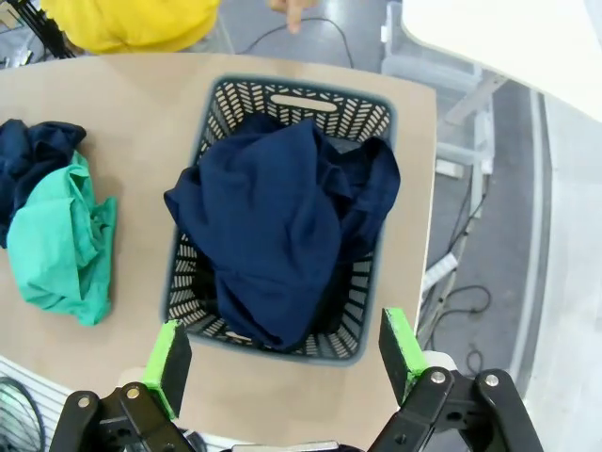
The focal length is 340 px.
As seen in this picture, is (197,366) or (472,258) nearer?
(197,366)

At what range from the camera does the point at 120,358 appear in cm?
45.3

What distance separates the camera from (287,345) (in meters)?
0.25

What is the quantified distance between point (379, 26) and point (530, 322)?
5.287 feet

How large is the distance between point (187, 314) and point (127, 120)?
0.33 metres

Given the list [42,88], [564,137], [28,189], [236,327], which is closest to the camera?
[236,327]

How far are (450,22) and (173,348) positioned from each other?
70.2cm

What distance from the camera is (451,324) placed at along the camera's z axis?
132.8 centimetres

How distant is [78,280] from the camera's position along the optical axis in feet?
1.33

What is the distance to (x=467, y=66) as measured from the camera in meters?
1.36

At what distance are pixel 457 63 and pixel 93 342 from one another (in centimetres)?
173.1

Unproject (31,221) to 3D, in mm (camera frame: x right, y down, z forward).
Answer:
(-354, -19, 350)

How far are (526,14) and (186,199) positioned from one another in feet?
2.70

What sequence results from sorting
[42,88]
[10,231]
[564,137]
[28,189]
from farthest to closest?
1. [564,137]
2. [42,88]
3. [28,189]
4. [10,231]

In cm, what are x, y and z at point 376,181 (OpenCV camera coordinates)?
(7.8, -5.6, 34.4)

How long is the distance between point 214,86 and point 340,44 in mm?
1357

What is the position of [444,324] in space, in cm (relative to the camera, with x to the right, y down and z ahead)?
(60.4, 37.2, 132.8)

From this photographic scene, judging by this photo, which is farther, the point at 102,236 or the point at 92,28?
the point at 92,28

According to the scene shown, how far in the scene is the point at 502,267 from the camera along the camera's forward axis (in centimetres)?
135.8

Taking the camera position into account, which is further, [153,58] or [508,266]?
[508,266]

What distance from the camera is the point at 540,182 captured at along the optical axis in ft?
4.56

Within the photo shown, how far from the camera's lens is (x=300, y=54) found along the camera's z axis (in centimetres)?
145.7

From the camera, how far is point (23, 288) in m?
0.38
